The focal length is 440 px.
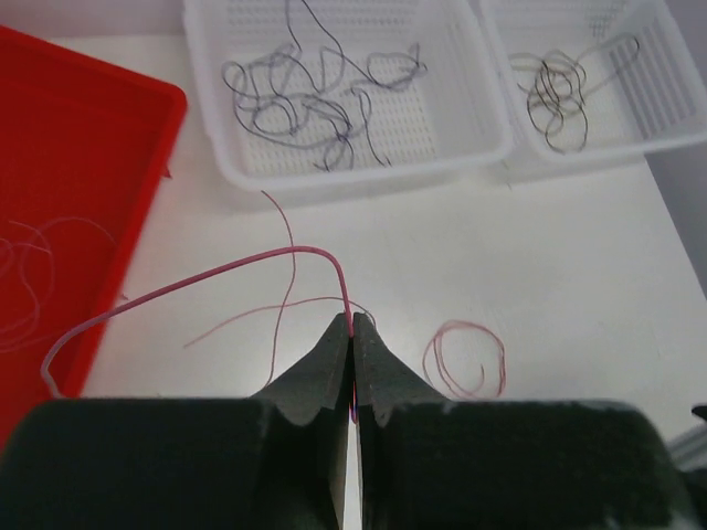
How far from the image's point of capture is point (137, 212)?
409 mm

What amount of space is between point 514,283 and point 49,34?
0.648 m

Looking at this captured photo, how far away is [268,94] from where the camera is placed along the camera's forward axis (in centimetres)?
54.8

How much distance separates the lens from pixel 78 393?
366mm

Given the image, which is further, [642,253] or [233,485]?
[642,253]

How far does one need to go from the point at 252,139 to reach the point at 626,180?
0.596 meters

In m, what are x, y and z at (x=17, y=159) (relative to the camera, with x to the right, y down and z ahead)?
(-0.363, -0.120, 0.458)

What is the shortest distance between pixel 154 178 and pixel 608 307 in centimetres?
62.2

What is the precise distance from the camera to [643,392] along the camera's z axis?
24.19 inches

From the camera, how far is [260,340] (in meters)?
0.487

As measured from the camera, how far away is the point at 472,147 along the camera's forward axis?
1.826ft

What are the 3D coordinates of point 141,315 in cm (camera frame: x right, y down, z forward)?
(-22.9, 4.6, 46.0)

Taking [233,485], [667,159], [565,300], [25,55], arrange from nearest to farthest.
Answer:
1. [233,485]
2. [25,55]
3. [565,300]
4. [667,159]

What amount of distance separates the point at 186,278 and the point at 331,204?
0.644 feet

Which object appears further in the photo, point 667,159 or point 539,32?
point 667,159

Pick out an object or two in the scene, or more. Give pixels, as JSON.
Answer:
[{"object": "pink cable", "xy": [220, 268]}]

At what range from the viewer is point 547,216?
64.0 cm

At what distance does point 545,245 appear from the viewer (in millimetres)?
626
